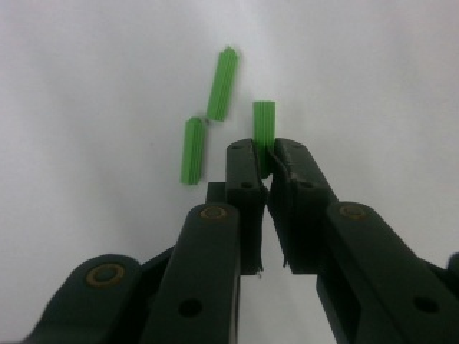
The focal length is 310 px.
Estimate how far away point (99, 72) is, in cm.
11.6
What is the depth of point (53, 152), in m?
0.12
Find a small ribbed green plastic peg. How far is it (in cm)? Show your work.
Pixel: (195, 131)
Opposite edges: (189, 184), (195, 118)
Size in pixels = √((195 - 189)² + (184 - 118)²) = 66 px
Physical size ≈ 2.5 cm
Distance from the camera = focal length × physical size / size in pixels = 310 × 2.5 / 66 = 11.7 cm
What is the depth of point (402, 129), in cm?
11.9
